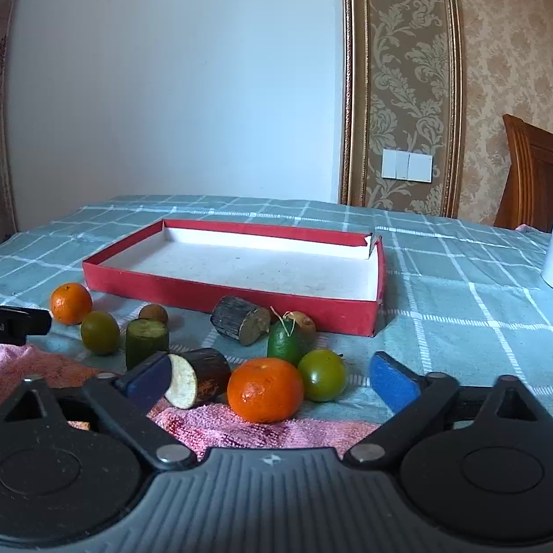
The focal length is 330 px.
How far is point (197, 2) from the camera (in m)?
0.775
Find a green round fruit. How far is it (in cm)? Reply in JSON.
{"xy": [322, 368], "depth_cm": 19.9}
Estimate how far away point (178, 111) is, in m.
0.926
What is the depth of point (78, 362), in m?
0.228
